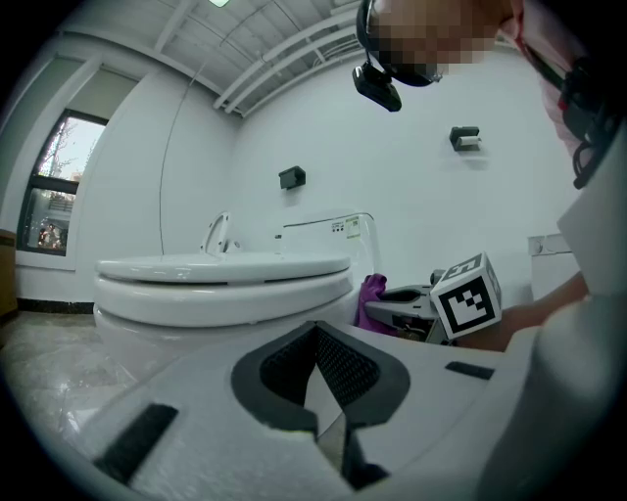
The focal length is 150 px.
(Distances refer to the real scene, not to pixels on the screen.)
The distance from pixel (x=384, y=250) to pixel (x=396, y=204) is 25 centimetres.
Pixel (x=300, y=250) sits 57 centimetres from the camera.
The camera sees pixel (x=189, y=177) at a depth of 121 centimetres.
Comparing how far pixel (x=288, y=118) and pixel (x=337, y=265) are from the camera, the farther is pixel (x=288, y=118).
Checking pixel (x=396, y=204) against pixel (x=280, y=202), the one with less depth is pixel (x=396, y=204).
